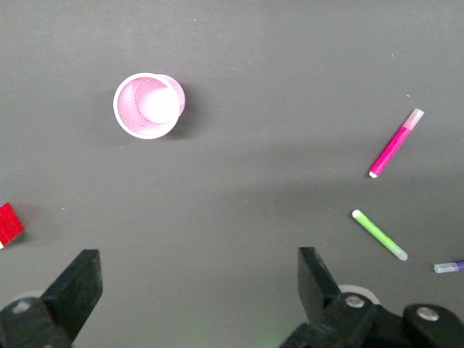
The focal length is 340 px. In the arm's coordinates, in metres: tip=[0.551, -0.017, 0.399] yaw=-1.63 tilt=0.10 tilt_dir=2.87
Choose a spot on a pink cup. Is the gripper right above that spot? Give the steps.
Pink cup: at (149, 107)
Spot straight below the gripper: (220, 135)
Offset right in the image: about -0.114 m
Offset up in the image: about 0.049 m
Image right, in the arm's axes = (cos(yaw), sin(yaw)) = (cos(-1.63), sin(-1.63)) = (-0.059, -0.998)
Image up, in the arm's axes = (-sin(yaw), cos(yaw)) = (0.998, -0.059)
Move = offset right * image right + offset up * image up = -0.114 * (-0.059, -0.998) + 0.049 * (0.998, -0.059) = (0.056, 0.111) m
New position = tip + move = (0.551, -0.017) + (0.056, 0.111) = (0.607, 0.094) m
Length of the move = sqrt(0.056^2 + 0.111^2) = 0.124 m
Lined up (within 0.02 m)? 0.124 >= 0.02, so no
